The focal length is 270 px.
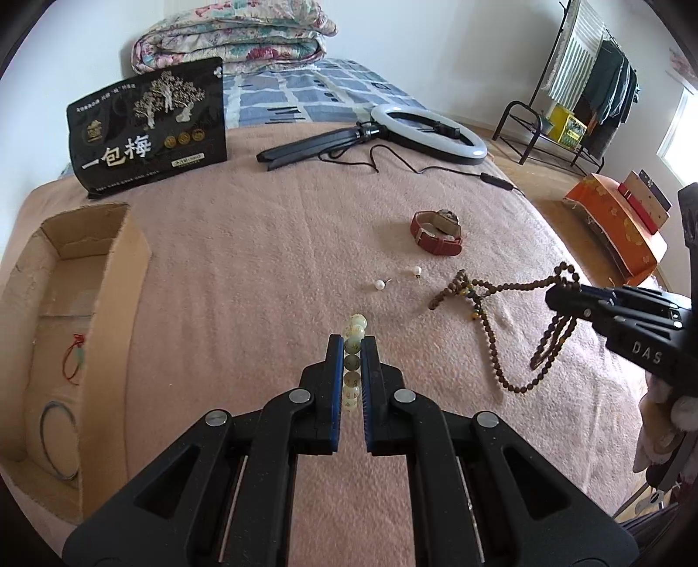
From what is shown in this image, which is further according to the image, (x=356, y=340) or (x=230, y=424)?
(x=356, y=340)

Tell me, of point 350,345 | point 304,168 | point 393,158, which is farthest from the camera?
point 393,158

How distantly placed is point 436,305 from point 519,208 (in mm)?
291

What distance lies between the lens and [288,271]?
231 millimetres

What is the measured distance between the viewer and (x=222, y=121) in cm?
27.5

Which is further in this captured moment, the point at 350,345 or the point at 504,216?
the point at 504,216

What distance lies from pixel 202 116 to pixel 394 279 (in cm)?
30.6

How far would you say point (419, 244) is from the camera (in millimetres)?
277

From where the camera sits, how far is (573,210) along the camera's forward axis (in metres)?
1.175

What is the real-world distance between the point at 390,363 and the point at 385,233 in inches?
5.48

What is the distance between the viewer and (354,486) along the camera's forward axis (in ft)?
0.450

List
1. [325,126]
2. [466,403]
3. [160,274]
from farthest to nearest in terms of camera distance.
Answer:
[325,126]
[160,274]
[466,403]

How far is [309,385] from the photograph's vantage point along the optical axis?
0.086m

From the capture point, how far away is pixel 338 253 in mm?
253

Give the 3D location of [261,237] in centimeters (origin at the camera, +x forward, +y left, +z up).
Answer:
(24.9, 8.5, 3.7)

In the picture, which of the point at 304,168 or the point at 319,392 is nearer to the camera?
the point at 319,392

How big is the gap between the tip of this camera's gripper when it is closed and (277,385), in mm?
77

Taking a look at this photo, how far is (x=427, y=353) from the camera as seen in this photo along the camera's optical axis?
0.672ft

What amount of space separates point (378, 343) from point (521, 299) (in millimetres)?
179

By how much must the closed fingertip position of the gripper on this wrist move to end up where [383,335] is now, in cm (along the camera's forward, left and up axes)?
(7.8, -2.7, -1.3)

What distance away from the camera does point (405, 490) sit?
5.44 inches

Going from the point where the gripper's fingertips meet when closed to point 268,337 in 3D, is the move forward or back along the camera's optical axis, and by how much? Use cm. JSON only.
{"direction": "forward", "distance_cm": 6.2}

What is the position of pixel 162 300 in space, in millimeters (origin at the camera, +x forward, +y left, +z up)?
(190, 162, -21)

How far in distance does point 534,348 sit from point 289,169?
1.176ft

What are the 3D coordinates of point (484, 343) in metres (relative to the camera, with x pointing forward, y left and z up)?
(0.217, -0.122, -0.061)

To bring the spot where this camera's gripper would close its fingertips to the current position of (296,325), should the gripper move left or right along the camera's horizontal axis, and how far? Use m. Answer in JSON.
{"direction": "left", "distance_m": 0.041}

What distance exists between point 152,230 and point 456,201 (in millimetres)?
385
